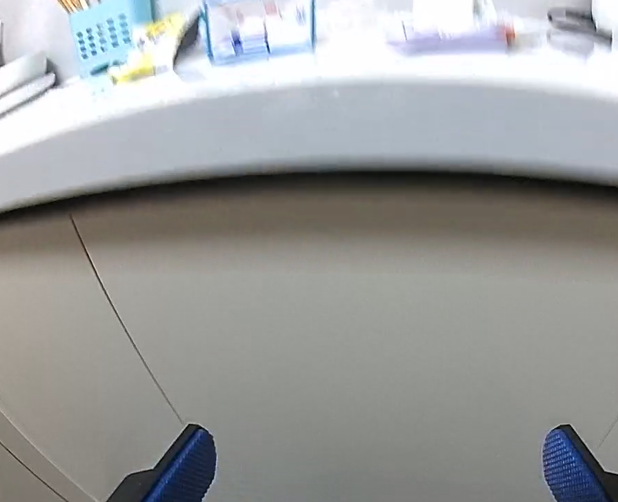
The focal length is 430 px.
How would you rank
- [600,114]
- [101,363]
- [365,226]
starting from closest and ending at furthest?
[600,114] → [365,226] → [101,363]

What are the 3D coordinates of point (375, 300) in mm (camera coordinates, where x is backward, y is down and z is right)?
(-234, 27, 37)

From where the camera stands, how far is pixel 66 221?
25.6cm

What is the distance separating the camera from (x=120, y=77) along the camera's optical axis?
307 millimetres

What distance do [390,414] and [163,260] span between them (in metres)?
0.20

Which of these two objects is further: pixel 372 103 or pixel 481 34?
pixel 481 34

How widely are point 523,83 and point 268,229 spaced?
0.467 feet

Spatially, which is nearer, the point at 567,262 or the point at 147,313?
the point at 567,262

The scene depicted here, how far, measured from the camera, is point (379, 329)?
246 millimetres

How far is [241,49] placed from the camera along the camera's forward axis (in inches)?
9.20

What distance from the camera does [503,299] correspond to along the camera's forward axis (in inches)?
8.40

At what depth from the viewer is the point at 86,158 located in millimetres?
201

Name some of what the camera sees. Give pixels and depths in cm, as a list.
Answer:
- white counter [372, 127]: 16.3 cm

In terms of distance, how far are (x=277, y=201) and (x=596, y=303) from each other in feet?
0.60

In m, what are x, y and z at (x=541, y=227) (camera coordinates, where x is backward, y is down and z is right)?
(-0.184, -0.014, 0.111)

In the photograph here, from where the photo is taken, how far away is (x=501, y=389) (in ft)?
0.83

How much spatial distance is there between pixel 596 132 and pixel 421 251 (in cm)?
10.5

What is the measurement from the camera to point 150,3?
63.8 cm
